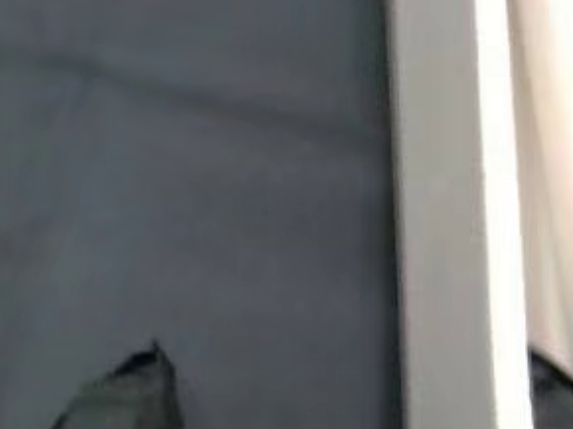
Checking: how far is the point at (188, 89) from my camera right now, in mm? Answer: approximately 151 millimeters
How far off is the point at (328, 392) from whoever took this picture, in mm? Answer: approximately 121 millimeters
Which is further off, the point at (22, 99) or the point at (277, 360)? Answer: the point at (22, 99)
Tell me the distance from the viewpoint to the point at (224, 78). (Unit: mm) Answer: approximately 154 millimeters
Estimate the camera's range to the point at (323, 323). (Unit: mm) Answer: approximately 128 millimeters
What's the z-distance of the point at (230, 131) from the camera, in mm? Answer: approximately 148 millimeters
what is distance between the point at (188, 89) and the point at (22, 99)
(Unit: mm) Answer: approximately 30 millimeters
